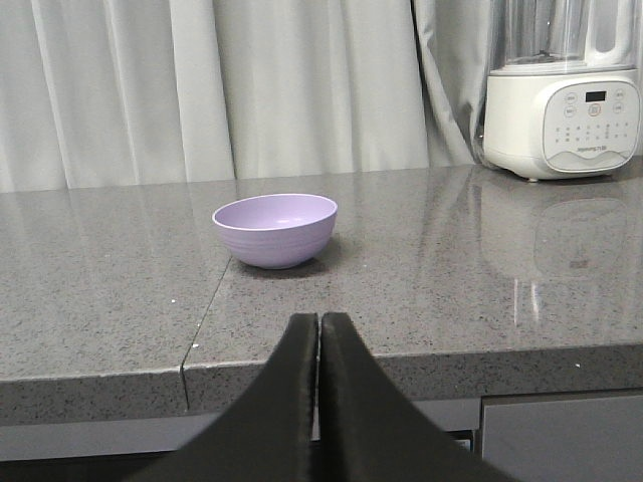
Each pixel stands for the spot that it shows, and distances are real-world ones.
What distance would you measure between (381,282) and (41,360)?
29.6cm

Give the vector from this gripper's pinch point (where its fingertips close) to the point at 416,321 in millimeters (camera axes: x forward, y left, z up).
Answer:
(291, -79, -50)

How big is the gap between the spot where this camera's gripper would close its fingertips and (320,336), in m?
0.017

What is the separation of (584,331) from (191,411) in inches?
11.99

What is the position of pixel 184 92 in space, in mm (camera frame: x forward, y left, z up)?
(933, 252, 246)

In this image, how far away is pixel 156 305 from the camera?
18.50 inches

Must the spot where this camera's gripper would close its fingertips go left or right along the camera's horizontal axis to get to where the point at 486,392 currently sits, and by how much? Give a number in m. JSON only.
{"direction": "right", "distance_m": 0.125}

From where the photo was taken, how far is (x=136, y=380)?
1.216 ft

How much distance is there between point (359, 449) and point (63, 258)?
0.627 m

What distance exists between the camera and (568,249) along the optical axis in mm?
538

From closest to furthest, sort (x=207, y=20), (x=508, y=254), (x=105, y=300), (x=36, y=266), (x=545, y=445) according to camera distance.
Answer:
(x=545, y=445) → (x=105, y=300) → (x=508, y=254) → (x=36, y=266) → (x=207, y=20)

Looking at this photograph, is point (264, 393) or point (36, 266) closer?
point (264, 393)

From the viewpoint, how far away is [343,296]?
0.463 m

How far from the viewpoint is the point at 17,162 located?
979 millimetres

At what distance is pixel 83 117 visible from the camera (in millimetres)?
954

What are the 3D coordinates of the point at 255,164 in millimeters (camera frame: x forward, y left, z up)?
(990, 128, 121)

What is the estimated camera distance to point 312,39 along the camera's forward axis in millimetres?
928

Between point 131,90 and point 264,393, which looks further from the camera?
point 131,90

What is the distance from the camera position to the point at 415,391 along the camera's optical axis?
0.378 meters

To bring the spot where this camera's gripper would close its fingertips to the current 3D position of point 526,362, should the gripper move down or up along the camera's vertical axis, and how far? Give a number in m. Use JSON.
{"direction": "down", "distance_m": 0.071}

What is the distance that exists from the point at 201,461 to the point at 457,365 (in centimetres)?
33.9

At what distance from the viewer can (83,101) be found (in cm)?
94.6

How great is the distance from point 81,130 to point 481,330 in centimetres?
85.2

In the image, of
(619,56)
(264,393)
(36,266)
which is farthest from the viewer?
(619,56)

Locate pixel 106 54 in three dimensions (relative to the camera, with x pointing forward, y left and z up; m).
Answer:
(0.931, 0.393, 0.315)

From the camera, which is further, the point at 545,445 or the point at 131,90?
the point at 131,90

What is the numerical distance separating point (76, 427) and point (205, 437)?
15.22 inches
